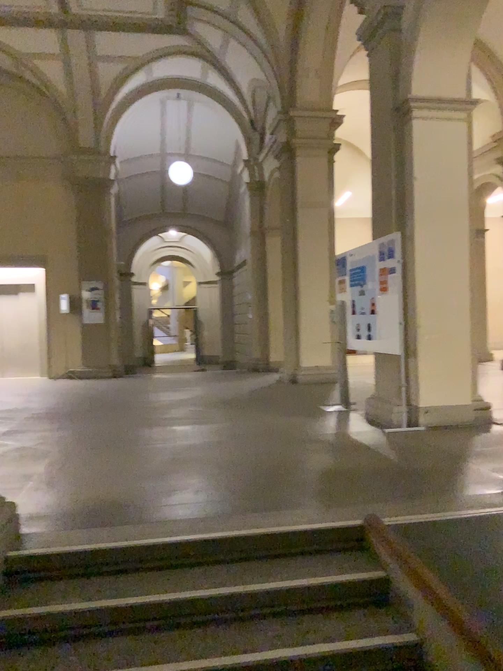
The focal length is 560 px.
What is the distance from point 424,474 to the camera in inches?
150

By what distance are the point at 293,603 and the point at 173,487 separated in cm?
129

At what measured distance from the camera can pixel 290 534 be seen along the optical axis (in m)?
2.91

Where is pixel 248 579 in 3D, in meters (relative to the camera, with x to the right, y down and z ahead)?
(-0.01, 1.19, 2.64)

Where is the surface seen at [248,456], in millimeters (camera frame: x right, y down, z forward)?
(-12, 1023, 4453)

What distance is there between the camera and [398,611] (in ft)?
8.27

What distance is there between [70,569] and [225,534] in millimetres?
762

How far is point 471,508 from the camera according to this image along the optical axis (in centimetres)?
312

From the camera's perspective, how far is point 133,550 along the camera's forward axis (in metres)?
2.77

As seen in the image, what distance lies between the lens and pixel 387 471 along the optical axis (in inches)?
154

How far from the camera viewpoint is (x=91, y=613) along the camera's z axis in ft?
8.00

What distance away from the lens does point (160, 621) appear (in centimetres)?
246

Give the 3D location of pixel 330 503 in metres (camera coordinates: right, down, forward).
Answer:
(0.47, 1.03, 3.29)

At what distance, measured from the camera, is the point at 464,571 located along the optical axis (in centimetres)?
247
